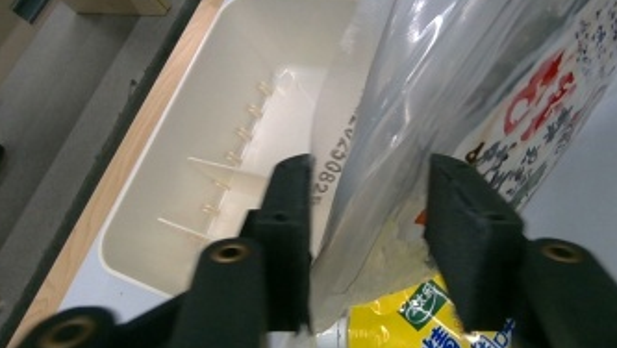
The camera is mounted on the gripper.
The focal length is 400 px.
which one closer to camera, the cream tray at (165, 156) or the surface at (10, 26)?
the cream tray at (165, 156)

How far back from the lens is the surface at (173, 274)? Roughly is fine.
approximately 300mm

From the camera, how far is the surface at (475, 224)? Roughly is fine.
approximately 73mm

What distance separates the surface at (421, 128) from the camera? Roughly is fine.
approximately 92mm

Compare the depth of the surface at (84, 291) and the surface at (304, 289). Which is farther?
the surface at (84, 291)

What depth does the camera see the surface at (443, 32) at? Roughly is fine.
approximately 86mm

